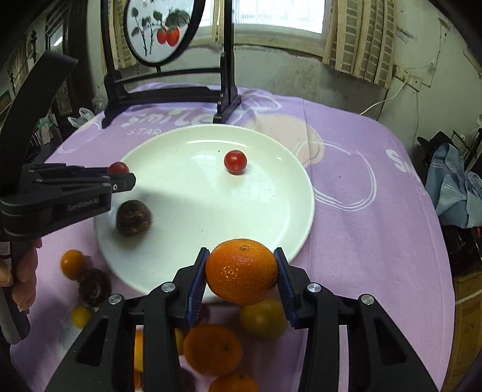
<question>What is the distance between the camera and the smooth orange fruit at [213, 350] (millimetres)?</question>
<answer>approximately 96 mm</answer>
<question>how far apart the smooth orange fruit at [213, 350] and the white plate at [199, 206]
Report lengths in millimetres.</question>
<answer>approximately 154 mm</answer>
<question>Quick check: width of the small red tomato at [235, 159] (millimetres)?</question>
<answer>approximately 29 mm</answer>
